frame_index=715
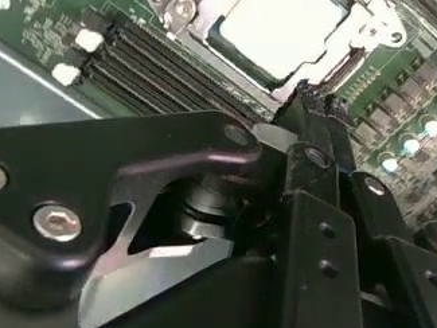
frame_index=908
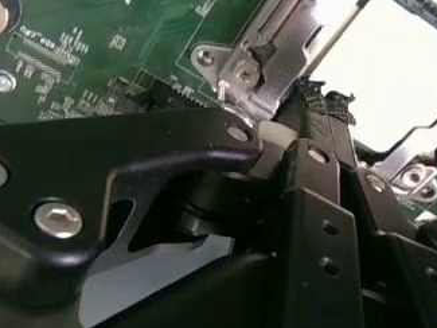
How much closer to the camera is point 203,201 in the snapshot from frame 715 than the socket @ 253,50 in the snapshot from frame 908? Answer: 2.0 in
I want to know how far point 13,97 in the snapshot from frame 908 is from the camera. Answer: 7.5 in
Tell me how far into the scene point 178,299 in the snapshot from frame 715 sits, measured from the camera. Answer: 2.9 in
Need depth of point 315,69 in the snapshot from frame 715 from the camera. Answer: 9.5 in
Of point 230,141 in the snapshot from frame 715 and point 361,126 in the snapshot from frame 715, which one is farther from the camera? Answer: point 361,126 in the snapshot from frame 715
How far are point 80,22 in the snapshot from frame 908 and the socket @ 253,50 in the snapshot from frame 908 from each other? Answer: 2.2 in
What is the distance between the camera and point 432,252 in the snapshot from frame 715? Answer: 4.2 in
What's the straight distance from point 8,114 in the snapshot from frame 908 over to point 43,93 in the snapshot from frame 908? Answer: 0.7 in
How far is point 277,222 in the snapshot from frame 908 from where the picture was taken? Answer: 3.8 in
